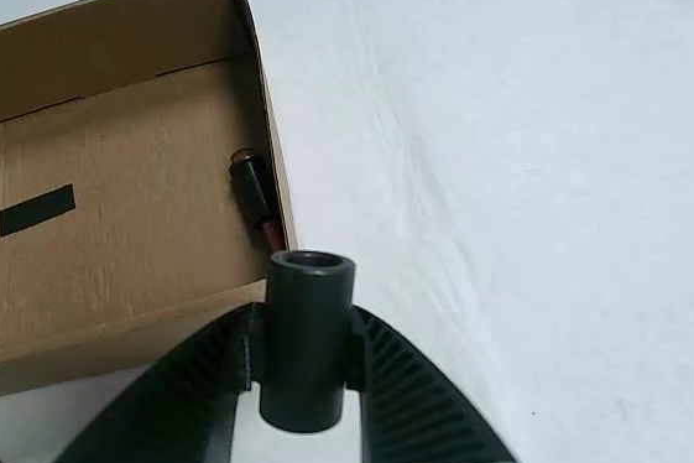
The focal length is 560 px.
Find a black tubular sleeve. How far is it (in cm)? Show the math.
Position in the image: (311, 298)
Endpoints: (293, 432), (313, 250)
Size in pixels = sqrt((313 - 293)^2 + (432 - 250)^2) = 183 px
Real size: about 4.4 cm
Distance from the camera = focal length * real size / size in pixels = 560 * 4.4 / 183 = 13.5 cm
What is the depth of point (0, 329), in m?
0.30
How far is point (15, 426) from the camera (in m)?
0.28
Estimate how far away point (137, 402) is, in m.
0.10
